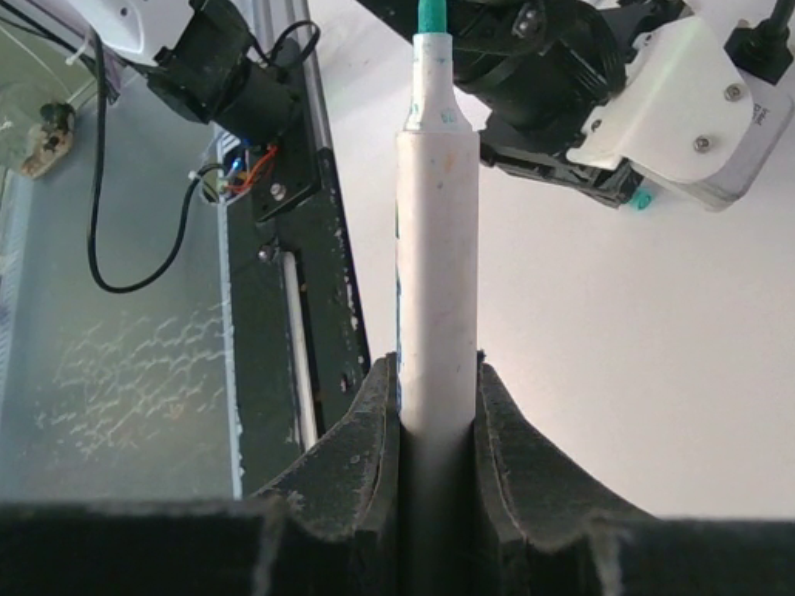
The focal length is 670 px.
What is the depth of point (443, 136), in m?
0.090
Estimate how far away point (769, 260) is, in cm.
34.1
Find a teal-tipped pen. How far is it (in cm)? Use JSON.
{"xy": [436, 284], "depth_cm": 9.4}
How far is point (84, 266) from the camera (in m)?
0.715
